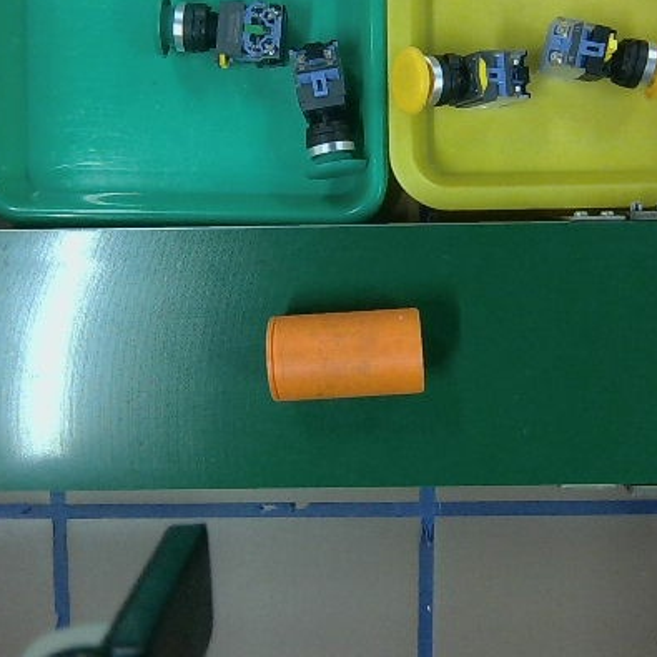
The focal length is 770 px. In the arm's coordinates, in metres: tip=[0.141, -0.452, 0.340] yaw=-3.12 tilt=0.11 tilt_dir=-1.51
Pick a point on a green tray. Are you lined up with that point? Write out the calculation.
Green tray: pixel (100, 128)
Where the gripper would land: (410, 367)
Offset right in the picture: about -0.192 m
Offset up in the picture: about 0.144 m
Picture right, in the arm's axes = (cos(yaw), sin(yaw)) = (cos(-3.12), sin(-3.12)) = (-1.000, -0.022)
Picture up, in the arm's axes = (-sin(yaw), cos(yaw)) = (0.022, -1.000)
Move = offset right * picture right + offset up * picture up = -0.192 * (-1.000, -0.022) + 0.144 * (0.022, -1.000) = (0.195, -0.140) m
Goal = tip + move = (0.141, -0.452) + (0.195, -0.140) = (0.336, -0.592) m
Length of the move = sqrt(0.195^2 + (-0.140)^2) = 0.240 m
Lined up (within 0.02 m)? 0.240 >= 0.02, so no
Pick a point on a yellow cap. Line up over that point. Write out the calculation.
Yellow cap: pixel (410, 74)
Where the gripper would land: (410, 367)
Offset right in the picture: about 0.004 m
Offset up in the picture: about 0.162 m
Picture right, in the arm's axes = (cos(yaw), sin(yaw)) = (cos(-3.12), sin(-3.12)) = (-1.000, -0.022)
Picture up, in the arm's axes = (-sin(yaw), cos(yaw)) = (0.022, -1.000)
Move = offset right * picture right + offset up * picture up = 0.004 * (-1.000, -0.022) + 0.162 * (0.022, -1.000) = (0.000, -0.162) m
Goal = tip + move = (0.141, -0.452) + (0.000, -0.162) = (0.141, -0.614) m
Length of the move = sqrt(0.000^2 + (-0.162)^2) = 0.162 m
Lined up already (within 0.02 m)? 0.162 >= 0.02, so no
